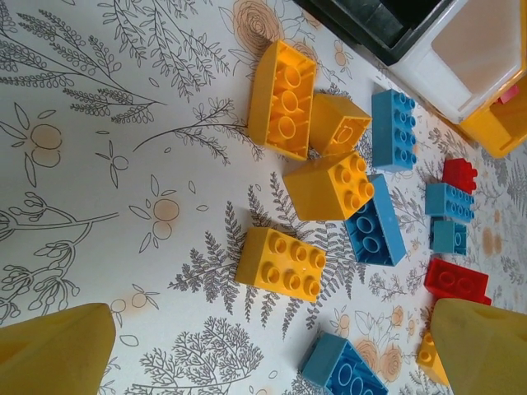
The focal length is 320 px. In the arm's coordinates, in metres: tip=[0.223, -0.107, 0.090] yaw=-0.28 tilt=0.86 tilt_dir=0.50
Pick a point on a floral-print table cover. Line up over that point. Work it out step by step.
Floral-print table cover: pixel (137, 181)
Going straight down, the gripper lands at: (167, 285)
Error right in the image ≈ -0.015 m
Error up in the image ≈ 0.049 m
Image right, in the arm's axes = (cos(yaw), sin(yaw)) = (cos(-0.28), sin(-0.28)) = (0.961, -0.276)
Image up, in the arm's axes = (-sin(yaw), cos(yaw)) = (0.276, 0.961)
Move = error right × image right + error up × image up = -0.015 × (0.961, -0.276) + 0.049 × (0.276, 0.961) = (-0.001, 0.051) m
Target = tip + move = (0.223, -0.107) + (-0.001, 0.051) = (0.222, -0.056) m
Length of the move = √((-0.001)² + 0.051²) = 0.051 m
Lined up before moving (within 0.02 m)? 0.051 ≥ 0.02, so no
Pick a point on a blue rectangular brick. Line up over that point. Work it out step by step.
Blue rectangular brick: pixel (449, 234)
Going straight down, the gripper lands at: (167, 285)
Error right in the image ≈ 0.271 m
Error up in the image ≈ 0.020 m
Image right, in the arm's axes = (cos(yaw), sin(yaw)) = (cos(-0.28), sin(-0.28)) = (0.961, -0.276)
Image up, in the arm's axes = (-sin(yaw), cos(yaw)) = (0.276, 0.961)
Move = error right × image right + error up × image up = 0.271 × (0.961, -0.276) + 0.020 × (0.276, 0.961) = (0.266, -0.056) m
Target = tip + move = (0.223, -0.107) + (0.266, -0.056) = (0.489, -0.163) m
Length of the move = √(0.266² + (-0.056)²) = 0.272 m
Lined up before moving (within 0.02 m)? 0.272 ≥ 0.02, so no
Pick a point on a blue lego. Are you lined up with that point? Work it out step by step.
Blue lego: pixel (374, 232)
Going straight down, the gripper lands at: (167, 285)
Error right in the image ≈ 0.145 m
Error up in the image ≈ 0.023 m
Image right, in the arm's axes = (cos(yaw), sin(yaw)) = (cos(-0.28), sin(-0.28)) = (0.961, -0.276)
Image up, in the arm's axes = (-sin(yaw), cos(yaw)) = (0.276, 0.961)
Move = error right × image right + error up × image up = 0.145 × (0.961, -0.276) + 0.023 × (0.276, 0.961) = (0.146, -0.018) m
Target = tip + move = (0.223, -0.107) + (0.146, -0.018) = (0.369, -0.125) m
Length of the move = √(0.146² + (-0.018)²) = 0.147 m
Lined up (within 0.02 m)? 0.147 ≥ 0.02, so no
